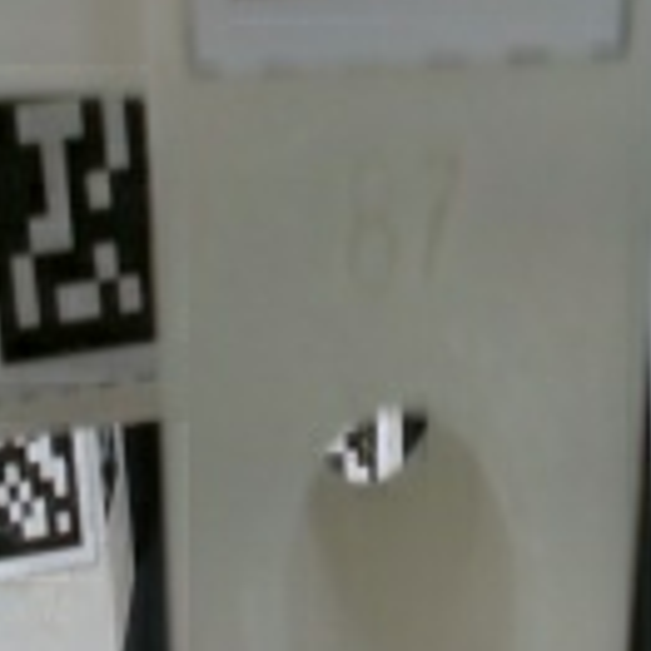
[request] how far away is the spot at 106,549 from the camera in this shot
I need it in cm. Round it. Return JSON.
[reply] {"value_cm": 18}
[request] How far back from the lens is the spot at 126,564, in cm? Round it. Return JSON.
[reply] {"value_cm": 20}
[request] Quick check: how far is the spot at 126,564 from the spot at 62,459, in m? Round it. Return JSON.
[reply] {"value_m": 0.03}
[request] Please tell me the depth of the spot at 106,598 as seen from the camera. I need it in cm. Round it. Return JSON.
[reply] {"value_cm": 18}
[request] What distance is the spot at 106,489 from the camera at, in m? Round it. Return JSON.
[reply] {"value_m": 0.18}
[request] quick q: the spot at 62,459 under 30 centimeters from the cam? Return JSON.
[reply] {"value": true}
